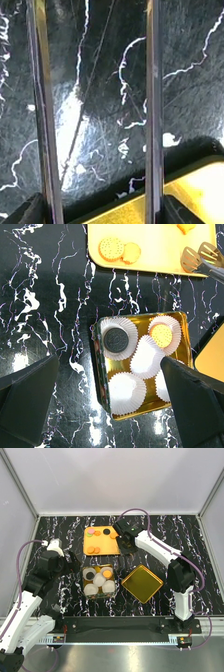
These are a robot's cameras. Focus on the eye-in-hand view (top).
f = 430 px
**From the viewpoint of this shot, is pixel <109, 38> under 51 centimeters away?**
Yep.

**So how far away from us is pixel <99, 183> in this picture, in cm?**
Pixel <99, 183> sits about 26.8 centimeters away.

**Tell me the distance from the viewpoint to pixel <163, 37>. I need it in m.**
The depth is 0.239 meters.

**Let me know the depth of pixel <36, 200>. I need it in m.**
Approximately 0.135 meters.

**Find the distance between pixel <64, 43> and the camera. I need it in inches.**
It's about 9.3 inches away.

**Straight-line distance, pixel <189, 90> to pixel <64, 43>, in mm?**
It's about 77 millimeters.

